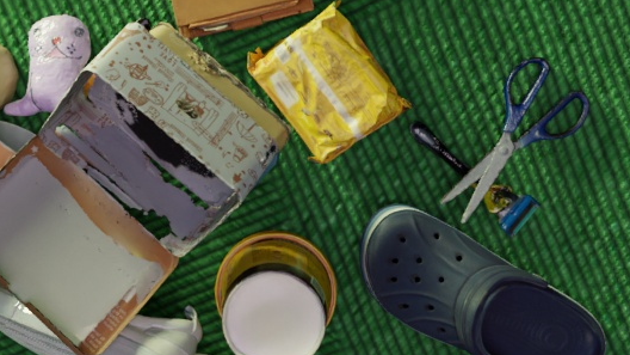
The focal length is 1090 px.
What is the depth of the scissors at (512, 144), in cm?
102.3
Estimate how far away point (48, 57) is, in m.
1.027
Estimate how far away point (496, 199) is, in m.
1.025
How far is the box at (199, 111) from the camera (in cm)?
102.3
